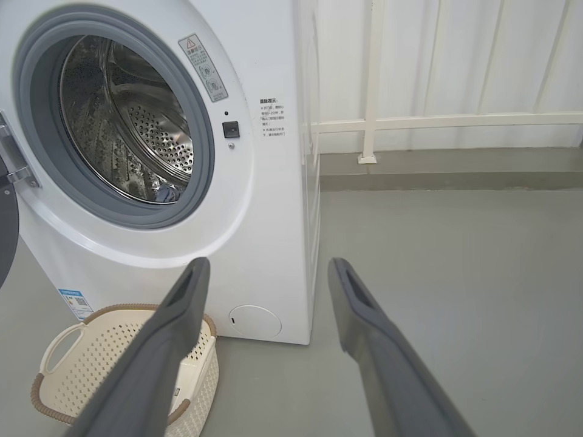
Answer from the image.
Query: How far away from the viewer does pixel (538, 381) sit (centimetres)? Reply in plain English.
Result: Along the camera's viewing axis, pixel (538, 381) is 52.2 cm out.
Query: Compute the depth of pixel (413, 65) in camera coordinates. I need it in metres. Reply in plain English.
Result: Pixel (413, 65) lies at roughly 1.036 m from the camera.
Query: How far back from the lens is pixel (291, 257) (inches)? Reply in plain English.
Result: The estimated depth of pixel (291, 257) from the camera is 18.1 in.
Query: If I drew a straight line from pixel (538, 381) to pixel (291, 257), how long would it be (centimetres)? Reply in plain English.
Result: Pixel (538, 381) and pixel (291, 257) sit about 46.6 cm from each other.
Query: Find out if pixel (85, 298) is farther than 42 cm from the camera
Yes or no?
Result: yes
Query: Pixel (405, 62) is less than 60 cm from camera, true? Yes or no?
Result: no
